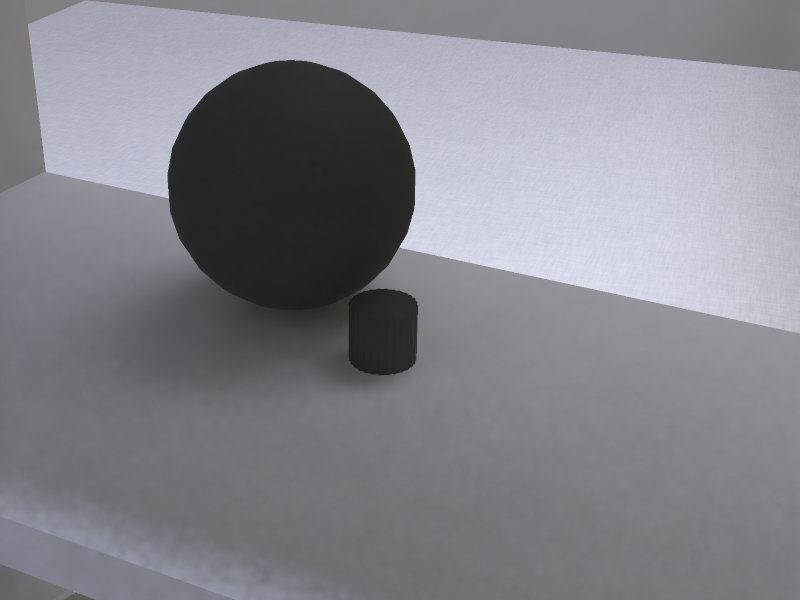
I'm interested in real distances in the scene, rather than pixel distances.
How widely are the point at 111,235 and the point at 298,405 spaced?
0.118m

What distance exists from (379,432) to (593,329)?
7.7 cm

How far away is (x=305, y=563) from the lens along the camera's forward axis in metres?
0.242

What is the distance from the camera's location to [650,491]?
265mm

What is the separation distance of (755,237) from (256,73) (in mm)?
731

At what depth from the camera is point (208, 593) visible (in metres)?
0.234

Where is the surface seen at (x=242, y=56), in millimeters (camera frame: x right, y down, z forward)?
(-181, -280, 1405)

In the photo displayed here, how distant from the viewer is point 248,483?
0.265 meters

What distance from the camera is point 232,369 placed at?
1.012 ft

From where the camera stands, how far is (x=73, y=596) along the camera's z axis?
1.444ft

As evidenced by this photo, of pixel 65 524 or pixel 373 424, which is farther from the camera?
pixel 373 424

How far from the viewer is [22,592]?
468mm

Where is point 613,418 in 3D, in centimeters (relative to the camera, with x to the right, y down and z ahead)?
(5.1, 2.8, 29.1)

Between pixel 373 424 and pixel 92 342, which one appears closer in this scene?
pixel 373 424

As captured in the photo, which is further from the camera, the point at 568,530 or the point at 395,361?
the point at 395,361

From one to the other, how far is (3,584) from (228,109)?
0.787 feet

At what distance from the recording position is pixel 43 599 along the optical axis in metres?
0.481
